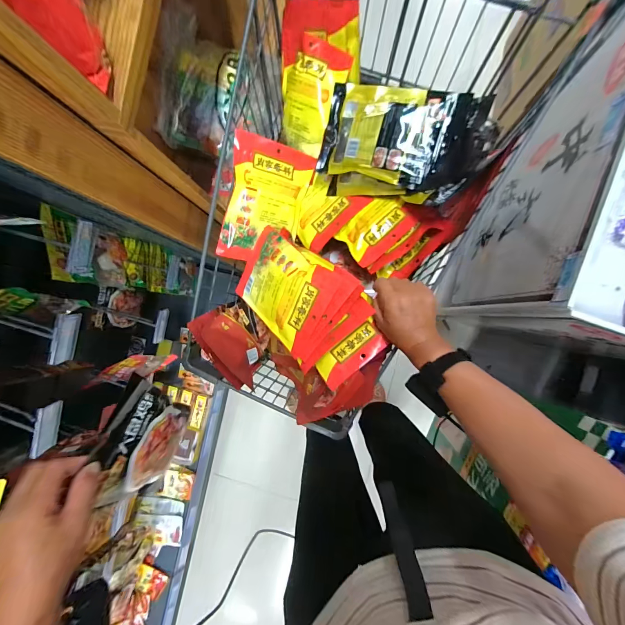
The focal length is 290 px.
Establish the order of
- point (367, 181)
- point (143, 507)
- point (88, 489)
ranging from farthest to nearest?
1. point (143, 507)
2. point (367, 181)
3. point (88, 489)

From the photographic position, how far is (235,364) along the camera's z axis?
1.860 feet

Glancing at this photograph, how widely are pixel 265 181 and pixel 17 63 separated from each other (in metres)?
0.33

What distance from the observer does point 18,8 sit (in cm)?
25.3

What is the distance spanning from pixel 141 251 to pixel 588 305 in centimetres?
95.2

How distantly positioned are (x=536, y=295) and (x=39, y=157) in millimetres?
755

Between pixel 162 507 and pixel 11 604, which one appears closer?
pixel 11 604

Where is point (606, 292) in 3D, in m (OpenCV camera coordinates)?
(0.476, -0.032, 0.486)

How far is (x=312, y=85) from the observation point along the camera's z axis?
1.763ft

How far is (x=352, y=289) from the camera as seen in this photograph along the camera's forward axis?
1.593 feet

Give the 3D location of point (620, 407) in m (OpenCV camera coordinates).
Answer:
(1.001, 0.312, 0.966)

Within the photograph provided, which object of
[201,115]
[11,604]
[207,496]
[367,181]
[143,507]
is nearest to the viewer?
[11,604]

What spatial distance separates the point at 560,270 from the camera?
19.74 inches

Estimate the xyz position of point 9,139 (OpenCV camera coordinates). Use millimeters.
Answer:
(-300, -170, 282)

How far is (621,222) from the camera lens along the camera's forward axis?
1.565 ft

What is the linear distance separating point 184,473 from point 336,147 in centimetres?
118.3

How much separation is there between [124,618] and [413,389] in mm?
1554

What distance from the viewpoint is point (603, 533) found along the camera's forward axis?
0.21 meters

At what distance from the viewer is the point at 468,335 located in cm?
114.2

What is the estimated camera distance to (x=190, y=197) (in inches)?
21.59

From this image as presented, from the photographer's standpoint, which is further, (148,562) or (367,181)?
(148,562)

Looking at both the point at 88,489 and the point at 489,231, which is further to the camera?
the point at 489,231

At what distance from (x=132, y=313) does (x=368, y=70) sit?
88.8 centimetres
